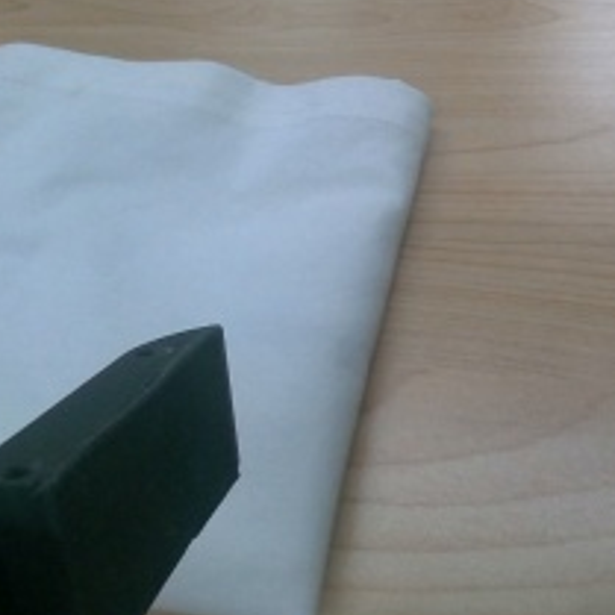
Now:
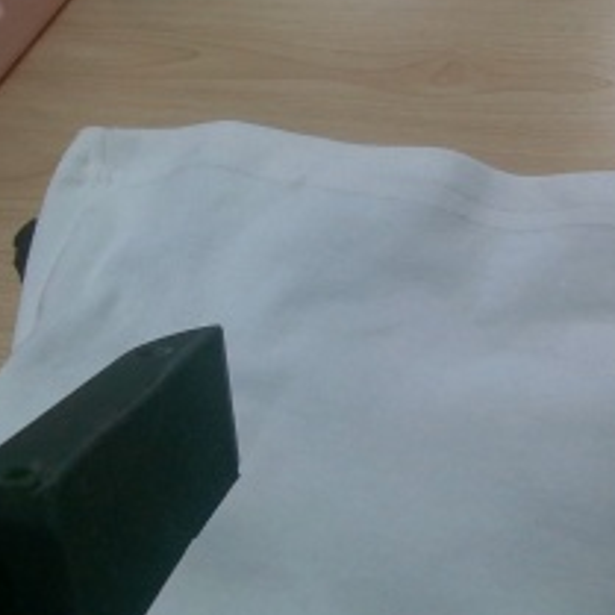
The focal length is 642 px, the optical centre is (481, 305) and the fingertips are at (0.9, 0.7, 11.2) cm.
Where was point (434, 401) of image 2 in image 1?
[176, 257]
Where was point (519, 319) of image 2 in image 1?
[262, 194]
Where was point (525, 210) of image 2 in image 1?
[280, 112]
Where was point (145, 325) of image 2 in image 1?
out of view
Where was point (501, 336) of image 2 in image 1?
[245, 207]
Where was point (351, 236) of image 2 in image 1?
[119, 132]
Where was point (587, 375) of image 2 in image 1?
[309, 230]
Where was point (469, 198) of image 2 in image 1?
[230, 102]
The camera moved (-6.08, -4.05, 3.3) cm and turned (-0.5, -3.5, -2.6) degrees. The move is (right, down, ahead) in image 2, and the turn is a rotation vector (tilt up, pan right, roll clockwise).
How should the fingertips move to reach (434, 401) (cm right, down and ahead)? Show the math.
Same point in image 1: (176, 257)
Lens distortion: small
Without the rotation = (176, 257) rotated by (0.5, 3.5, 2.6) degrees = (225, 240)
Disparity in x = 225 − 434 = -209 px
Pixels from centre = 225 − 481 = -256 px
Depth = (focal length × move right − pixels from centre × move ahead) / disparity = (642 × (-6.08) − (-256) × 3.3) / (-209) = (-3903.36 − (-844.8)) / (-209) = -3058.56 / (-209) = 14.6 cm
Right of the camera = (x − centre x) × depth / focal length = (434 − 481) × 14.6 / 642 = -1.1 cm
Down from the camera = (y − centre y) × depth / focal length = (401 − 305) × 14.6 / 642 = 2.2 cm
From the fingertips = (right, down, depth) − fingertips = (-1.1, 2.2, 14.6) − (0.9, 0.7, 11.2) = (-2.0, 1.5, 3.4) cm
Between the fingers? no
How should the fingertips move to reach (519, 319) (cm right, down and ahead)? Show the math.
Same point in image 1: (262, 194)
Lens distortion: small
Without the rotation = (262, 194) rotated by (0.5, 3.5, 2.6) degrees = (310, 182)
Disparity in x = 310 − 519 = -209 px
Pixels from centre = 310 − 481 = -171 px
Depth = (focal length × move right − pixels from centre × move ahead) / disparity = (642 × (-6.08) − (-171) × 3.3) / (-209) = (-3903.36 − (-564.3)) / (-209) = -3339.06 / (-209) = 16.0 cm
Right of the camera = (x − centre x) × depth / focal length = (519 − 481) × 16.0 / 642 = 0.9 cm
Down from the camera = (y − centre y) × depth / focal length = (319 − 305) × 16.0 / 642 = 0.3 cm
From the fingertips = (right, down, depth) − fingertips = (0.9, 0.3, 16.0) − (0.9, 0.7, 11.2) = (0.0, -0.4, 4.8) cm
Between the fingers? no
